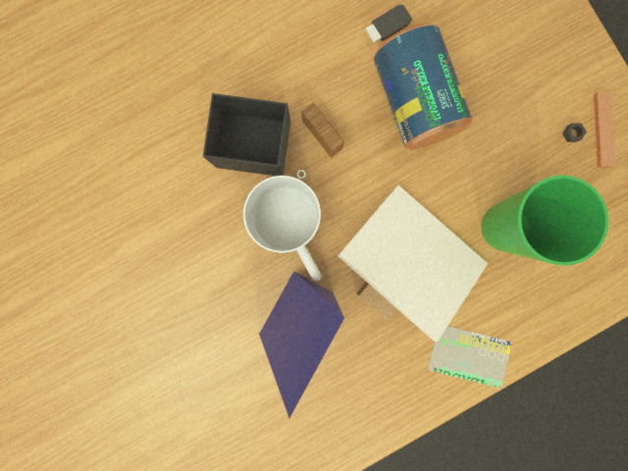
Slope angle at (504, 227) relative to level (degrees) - 84 deg
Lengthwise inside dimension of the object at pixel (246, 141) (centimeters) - 7 cm
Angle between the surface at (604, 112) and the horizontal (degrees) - 0 deg
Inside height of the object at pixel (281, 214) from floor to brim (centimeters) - 6 cm
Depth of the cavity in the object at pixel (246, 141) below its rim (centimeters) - 6 cm
